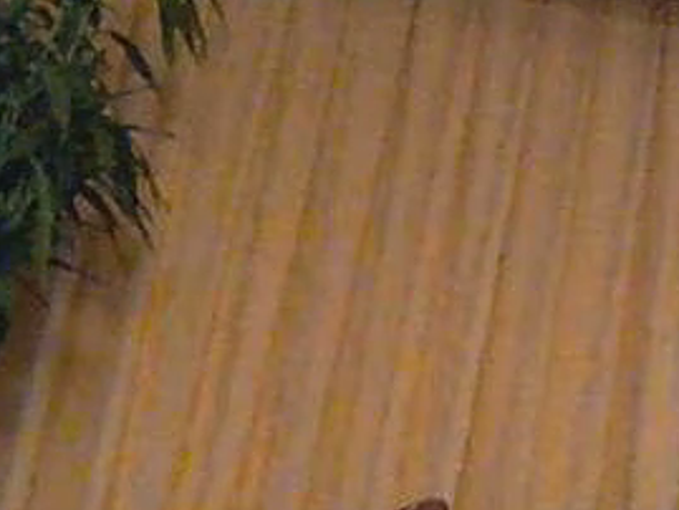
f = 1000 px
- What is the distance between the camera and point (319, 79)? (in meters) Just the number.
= 2.752
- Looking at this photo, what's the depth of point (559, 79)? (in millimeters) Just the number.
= 2700
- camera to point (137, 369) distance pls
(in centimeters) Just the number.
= 263.2
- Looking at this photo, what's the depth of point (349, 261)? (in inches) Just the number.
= 104.1
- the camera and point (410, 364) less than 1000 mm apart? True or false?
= false
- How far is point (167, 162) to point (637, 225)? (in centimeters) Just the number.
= 125.1
